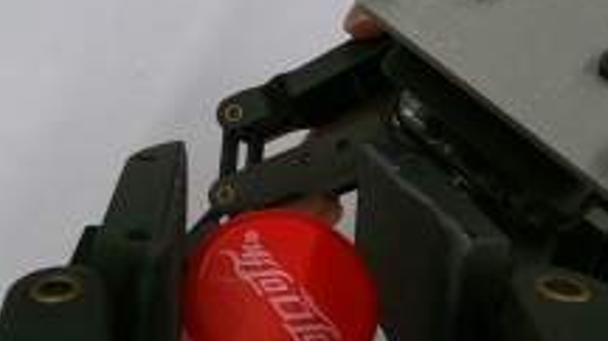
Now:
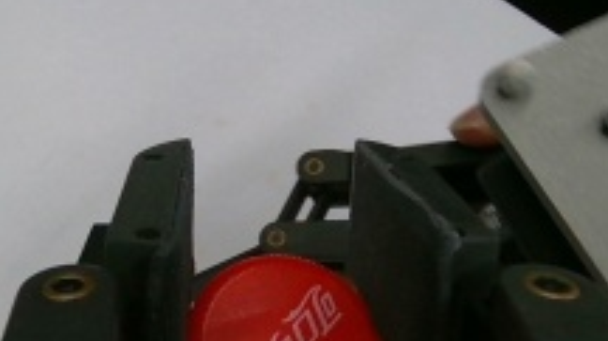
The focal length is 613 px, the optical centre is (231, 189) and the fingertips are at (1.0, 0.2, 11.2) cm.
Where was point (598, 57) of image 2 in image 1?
out of view
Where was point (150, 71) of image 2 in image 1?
[54, 47]
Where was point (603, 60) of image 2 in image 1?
out of view
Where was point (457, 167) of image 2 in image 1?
[364, 64]
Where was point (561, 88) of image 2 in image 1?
out of view
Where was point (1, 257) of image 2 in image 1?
out of view
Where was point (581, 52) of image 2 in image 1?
out of view
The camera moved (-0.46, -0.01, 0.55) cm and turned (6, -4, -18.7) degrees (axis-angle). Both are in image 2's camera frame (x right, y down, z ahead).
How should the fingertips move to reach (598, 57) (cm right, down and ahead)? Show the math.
In image 1: out of view, so can't triangulate
Estimated depth ≈ 11.9 cm
Right of the camera = (x − centre x) × depth / focal length = (598 − 231) × 11.9 / 613 = 7.1 cm
Down from the camera = (y − centre y) × depth / focal length = (57 − 189) × 11.9 / 613 = -2.6 cm
Offset = (right, down, depth) − fingertips = (7.1, -2.6, 11.9) − (1.0, 0.2, 11.2) = (6.1, -2.8, 0.7) cm
Would closing now pinch that exact spot? no
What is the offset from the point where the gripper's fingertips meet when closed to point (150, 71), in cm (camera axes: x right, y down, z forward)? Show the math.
In image 1: (54, 47)
Lens distortion: small
With the camera's turn undone = (54, 47) rotated by (-6, 4, 18.7) degrees = (145, 73)
Disparity in x = 145 − 150 = -5 px, too small to triangulate
Estimated depth ≈ 35.0 cm
Right of the camera = (x − centre x) × depth / focal length = (150 − 231) × 35.0 / 613 = -4.6 cm
Down from the camera = (y − centre y) × depth / focal length = (71 − 189) × 35.0 / 613 = -6.7 cm
Offset = (right, down, depth) − fingertips = (-4.6, -6.7, 35.0) − (1.0, 0.2, 11.2) = (-5.6, -6.9, 23.8) cm
Would closing now pinch that exact spot? no
